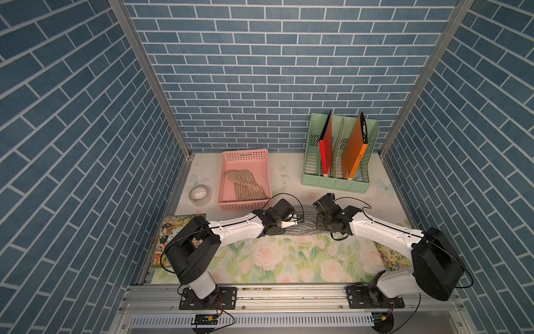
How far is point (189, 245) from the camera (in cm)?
48.6
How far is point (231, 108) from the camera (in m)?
1.033
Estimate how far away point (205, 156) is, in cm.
126.2
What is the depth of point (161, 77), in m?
0.919
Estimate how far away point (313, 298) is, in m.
0.763
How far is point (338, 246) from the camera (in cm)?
87.5
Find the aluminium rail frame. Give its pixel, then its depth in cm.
(263, 309), 74.5 cm
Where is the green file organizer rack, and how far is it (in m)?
(312, 175), 1.028 m
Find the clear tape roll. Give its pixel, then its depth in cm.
(200, 194), 103.7 cm
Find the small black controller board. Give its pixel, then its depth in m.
(198, 318), 0.726 m
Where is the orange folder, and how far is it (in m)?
(355, 149), 0.848 m
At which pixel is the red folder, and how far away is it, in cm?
(326, 143), 88.9 cm
